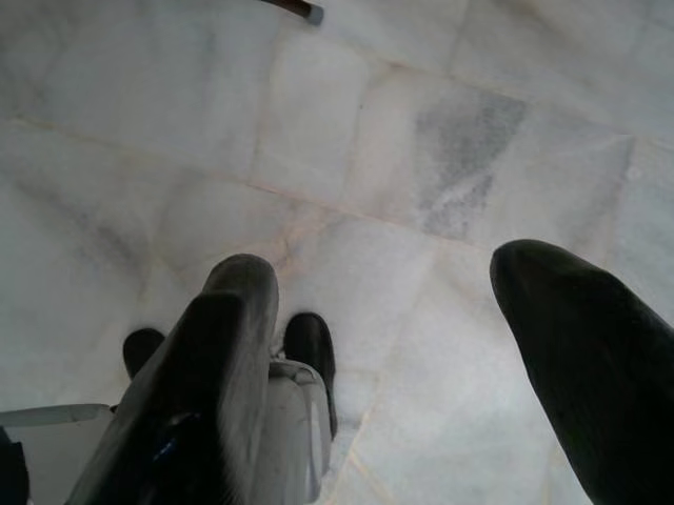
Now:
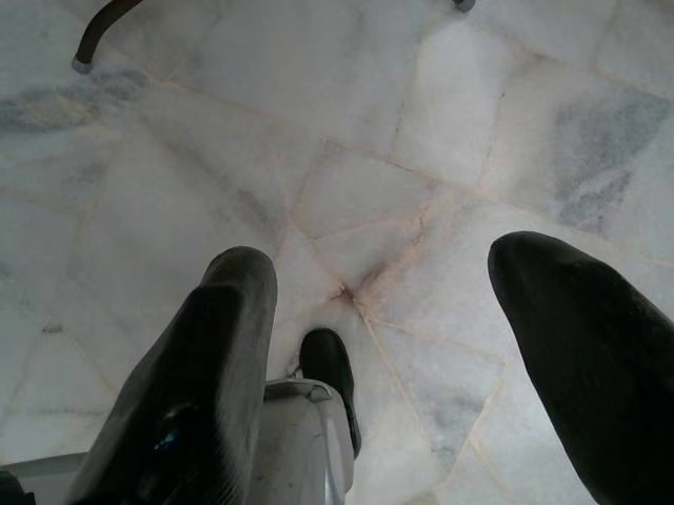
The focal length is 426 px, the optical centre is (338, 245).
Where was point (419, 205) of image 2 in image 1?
[283, 227]
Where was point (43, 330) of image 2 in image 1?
out of view
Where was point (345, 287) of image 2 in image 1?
hidden
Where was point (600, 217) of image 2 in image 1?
[465, 223]
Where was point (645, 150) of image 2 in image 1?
[504, 153]
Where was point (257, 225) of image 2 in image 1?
[120, 262]
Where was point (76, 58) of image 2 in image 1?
out of view
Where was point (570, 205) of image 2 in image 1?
[434, 214]
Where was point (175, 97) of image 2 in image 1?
[24, 135]
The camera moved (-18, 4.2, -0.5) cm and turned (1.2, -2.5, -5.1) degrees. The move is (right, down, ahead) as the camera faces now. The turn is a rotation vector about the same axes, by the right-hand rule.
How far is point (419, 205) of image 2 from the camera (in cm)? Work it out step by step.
Match in image 1: (283, 227)
Lens distortion: small
With the camera's turn undone = (283, 227) rotated by (-1.2, 2.5, 5.1) degrees = (303, 232)
Parallax in x = 303 - 419 = -116 px
Pixels from centre = 303 - 338 = -35 px
Depth = (focal length * move right - pixels from centre * move ahead) / parallax = (426 * (-18) - (-35) * (-0.5)) / (-116) = (-7668 - 17.5) / (-116) = -7685.5 / (-116) = 66.3 cm
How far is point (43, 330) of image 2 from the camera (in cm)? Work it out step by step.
Match in image 1: out of view, so can't triangulate
Estimated depth ≈ 66.0 cm
